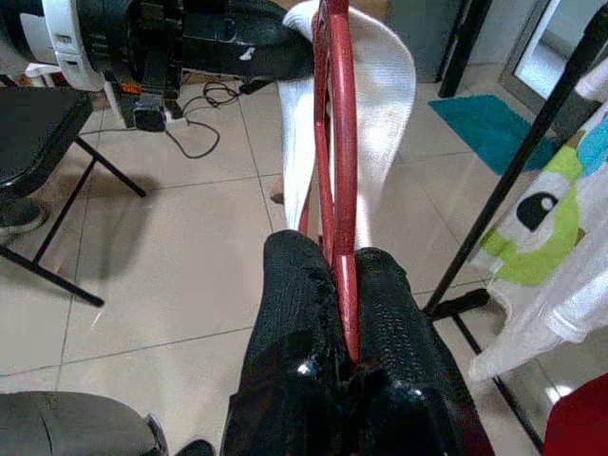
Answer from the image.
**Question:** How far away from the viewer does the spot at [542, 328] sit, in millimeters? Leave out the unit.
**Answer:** 533

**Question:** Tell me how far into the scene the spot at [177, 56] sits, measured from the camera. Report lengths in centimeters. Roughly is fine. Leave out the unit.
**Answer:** 17

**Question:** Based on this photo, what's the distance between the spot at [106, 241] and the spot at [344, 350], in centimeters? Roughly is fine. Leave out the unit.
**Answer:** 115

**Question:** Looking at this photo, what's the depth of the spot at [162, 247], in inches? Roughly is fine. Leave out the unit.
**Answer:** 41

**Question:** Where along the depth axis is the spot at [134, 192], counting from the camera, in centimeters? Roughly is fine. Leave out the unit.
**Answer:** 119

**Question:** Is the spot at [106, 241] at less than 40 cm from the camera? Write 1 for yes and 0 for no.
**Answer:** 0

